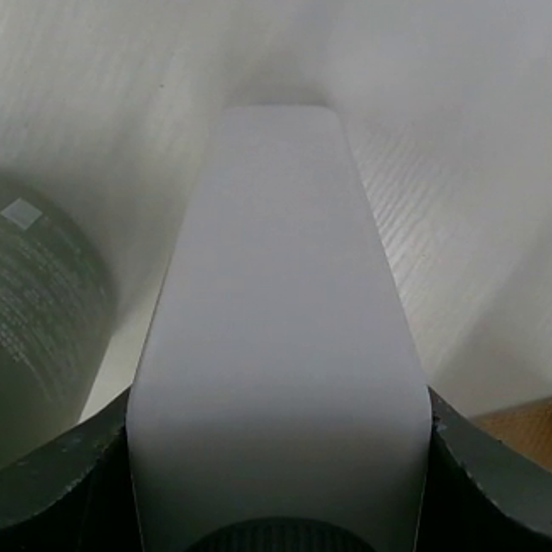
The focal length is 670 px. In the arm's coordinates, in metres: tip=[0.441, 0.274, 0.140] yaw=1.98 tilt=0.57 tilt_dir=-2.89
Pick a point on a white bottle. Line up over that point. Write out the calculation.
White bottle: at (274, 360)
Going straight down, the gripper lands at: (282, 371)
Error right in the picture ~ -0.004 m
Error up in the picture ~ 0.023 m
Picture right, in the arm's axes = (cos(yaw), sin(yaw)) = (cos(1.98), sin(1.98)) = (-0.398, 0.917)
Picture up, in the arm's axes = (-sin(yaw), cos(yaw)) = (-0.917, -0.398)
Move = error right * picture right + error up * picture up = -0.004 * (-0.398, 0.917) + 0.023 * (-0.917, -0.398) = (-0.019, -0.013) m
Goal = tip + move = (0.441, 0.274) + (-0.019, -0.013) = (0.422, 0.261) m
Distance to move = sqrt((-0.019)**2 + (-0.013)**2) = 0.023 m
Lined up already (within 0.02 m)? 0.023 >= 0.02, so no
